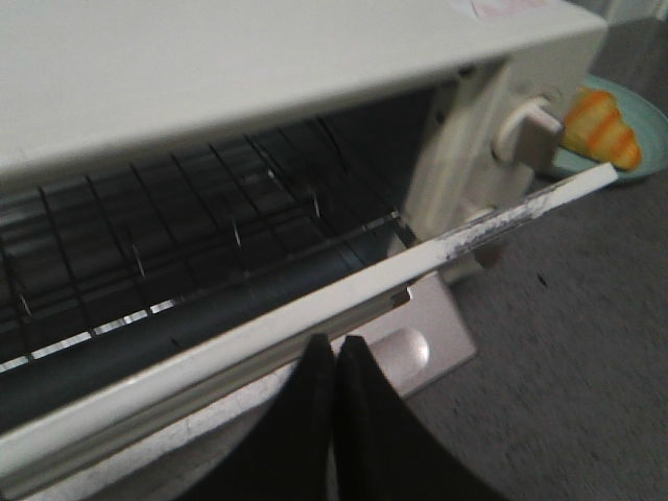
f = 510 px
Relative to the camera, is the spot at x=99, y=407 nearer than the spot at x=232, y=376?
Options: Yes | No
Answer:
Yes
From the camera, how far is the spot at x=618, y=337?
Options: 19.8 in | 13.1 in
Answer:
13.1 in
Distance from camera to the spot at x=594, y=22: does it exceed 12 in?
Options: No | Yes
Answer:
No
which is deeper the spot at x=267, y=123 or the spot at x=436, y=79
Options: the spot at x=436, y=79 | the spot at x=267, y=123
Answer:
the spot at x=436, y=79
